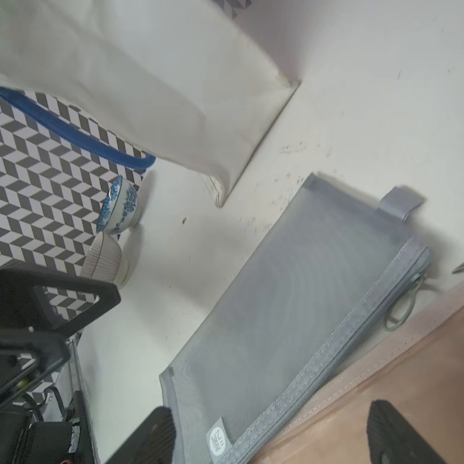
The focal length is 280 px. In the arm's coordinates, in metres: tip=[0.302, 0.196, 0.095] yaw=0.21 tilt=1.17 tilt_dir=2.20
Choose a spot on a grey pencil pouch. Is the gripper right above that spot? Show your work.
Grey pencil pouch: at (339, 257)
Going straight down, the gripper lands at: (364, 429)
Gap right in the picture ~ 0.003 m
Gap up in the picture ~ 0.095 m
Picture right, in the arm's axes = (cos(yaw), sin(yaw)) = (cos(0.21), sin(0.21)) = (0.978, 0.208)
Picture up, in the arm's axes = (-sin(yaw), cos(yaw)) = (-0.208, 0.978)
Move = gap right * picture right + gap up * picture up = 0.003 * (0.978, 0.208) + 0.095 * (-0.208, 0.978) = (-0.017, 0.094) m
Goal = tip + move = (0.302, 0.196) + (-0.017, 0.094) = (0.285, 0.290) m
Length of the move = sqrt((-0.017)**2 + 0.094**2) = 0.096 m
Lined up (within 0.02 m)? 0.096 >= 0.02, so no
